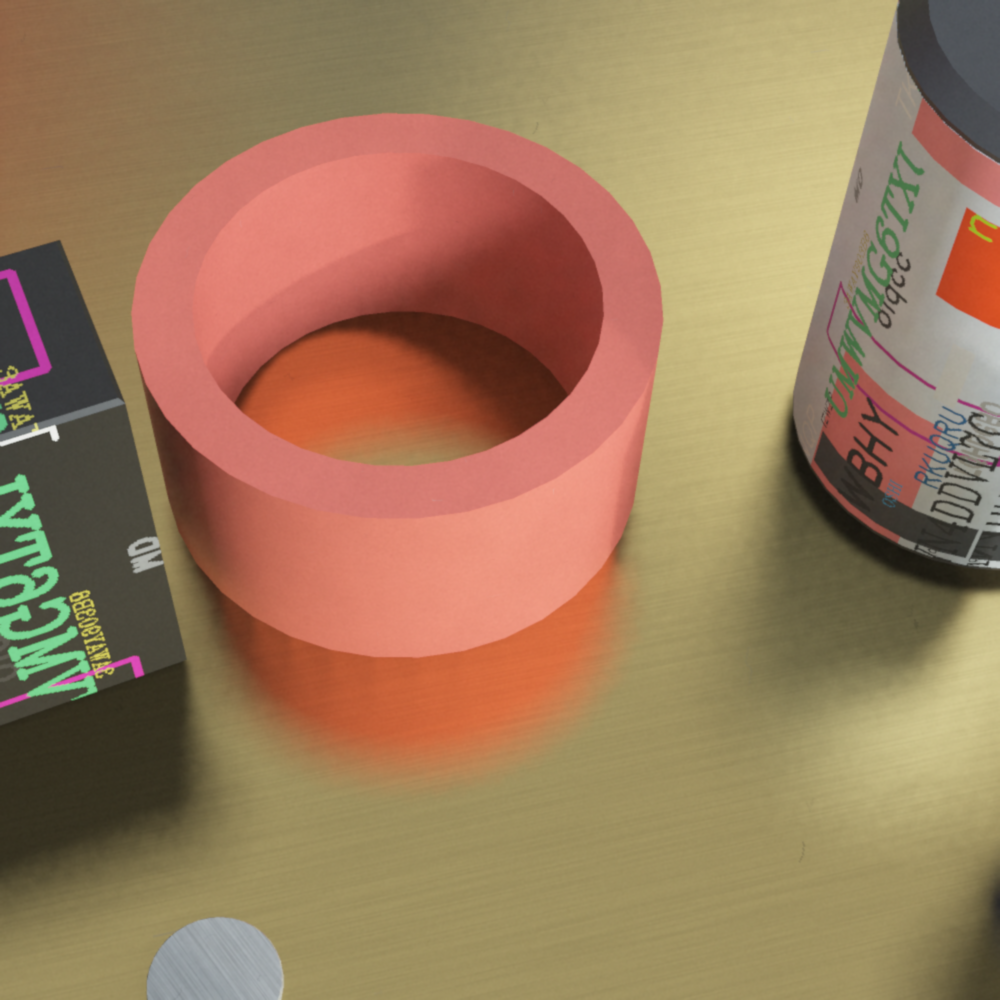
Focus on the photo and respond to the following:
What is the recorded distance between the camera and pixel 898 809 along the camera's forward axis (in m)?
0.32

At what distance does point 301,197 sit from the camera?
34.8 cm

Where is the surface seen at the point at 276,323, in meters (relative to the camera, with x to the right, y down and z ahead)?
(-0.047, -0.037, 0.371)

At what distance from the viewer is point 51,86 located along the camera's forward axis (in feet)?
1.39

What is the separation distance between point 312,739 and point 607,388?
8.5cm

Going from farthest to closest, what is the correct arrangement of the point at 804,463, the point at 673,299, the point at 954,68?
the point at 673,299 → the point at 804,463 → the point at 954,68

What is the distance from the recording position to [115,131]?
0.41 meters

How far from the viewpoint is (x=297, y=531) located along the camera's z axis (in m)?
0.31

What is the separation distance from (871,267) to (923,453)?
3.9 centimetres

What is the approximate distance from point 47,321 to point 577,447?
0.302ft

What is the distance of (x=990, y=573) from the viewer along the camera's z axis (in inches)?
13.85

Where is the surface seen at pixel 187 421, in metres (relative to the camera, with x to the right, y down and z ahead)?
(-0.055, -0.014, 0.307)

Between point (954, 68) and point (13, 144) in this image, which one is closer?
point (954, 68)

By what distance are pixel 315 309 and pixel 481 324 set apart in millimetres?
36

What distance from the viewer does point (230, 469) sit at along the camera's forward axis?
0.990ft

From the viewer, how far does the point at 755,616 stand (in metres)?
0.34

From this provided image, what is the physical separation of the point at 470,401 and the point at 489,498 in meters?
0.07

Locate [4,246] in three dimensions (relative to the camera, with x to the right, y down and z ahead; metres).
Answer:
(-0.111, -0.057, 0.393)

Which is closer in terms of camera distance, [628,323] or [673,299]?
[628,323]

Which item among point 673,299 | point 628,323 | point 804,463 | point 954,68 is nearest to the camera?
point 954,68

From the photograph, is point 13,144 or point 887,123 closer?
point 887,123

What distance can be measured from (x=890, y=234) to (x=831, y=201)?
112mm

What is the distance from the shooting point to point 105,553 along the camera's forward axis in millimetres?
296
